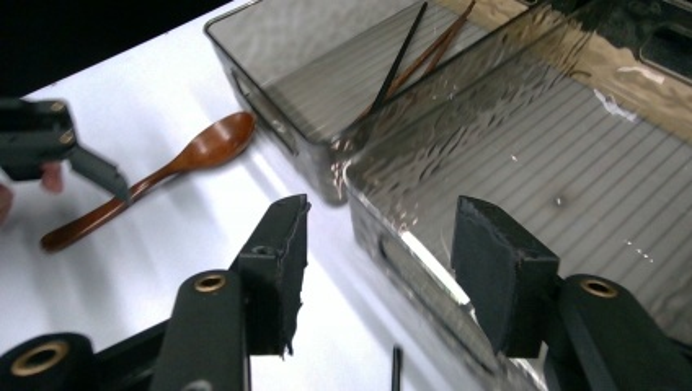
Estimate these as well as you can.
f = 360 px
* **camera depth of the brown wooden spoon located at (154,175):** 28.1 centimeters
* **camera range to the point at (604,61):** 29.1 centimeters
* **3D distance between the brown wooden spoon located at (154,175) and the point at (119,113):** 10.9 centimeters
